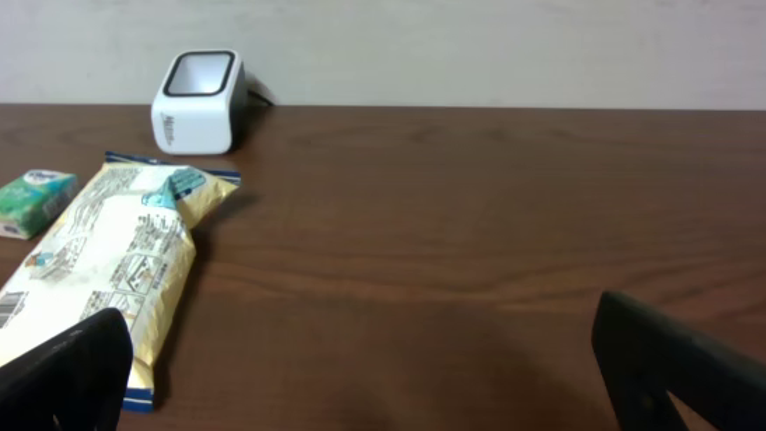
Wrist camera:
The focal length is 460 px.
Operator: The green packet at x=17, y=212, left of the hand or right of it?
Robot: Hmm, left.
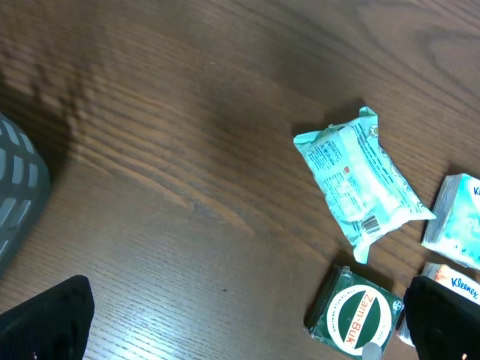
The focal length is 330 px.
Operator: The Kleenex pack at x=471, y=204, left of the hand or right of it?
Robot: Hmm, right.
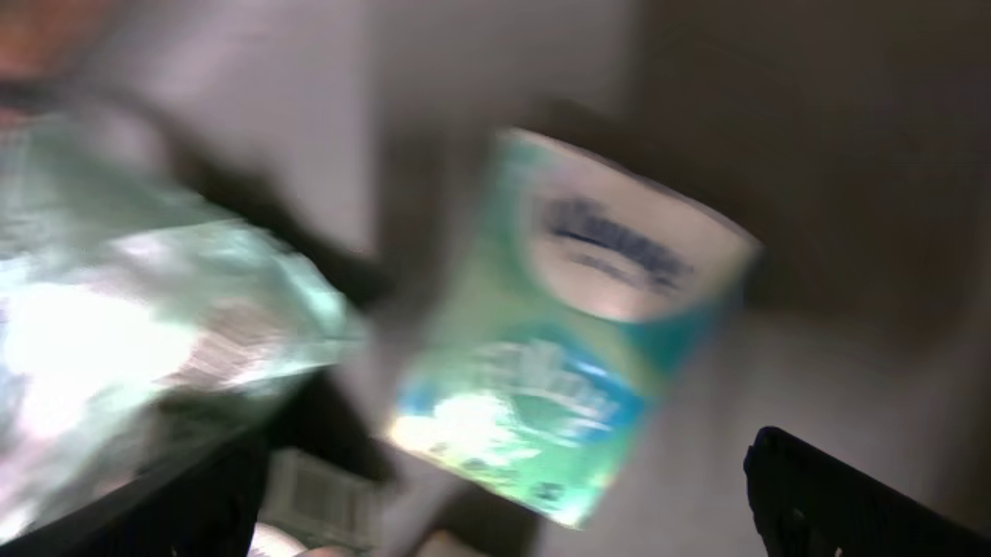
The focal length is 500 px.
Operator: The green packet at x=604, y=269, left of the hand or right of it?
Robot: Hmm, right.
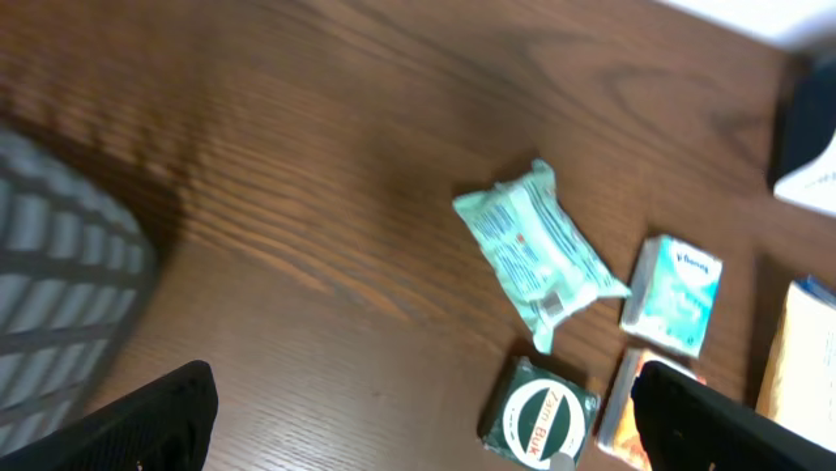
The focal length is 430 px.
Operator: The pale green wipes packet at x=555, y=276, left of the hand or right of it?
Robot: Hmm, right.
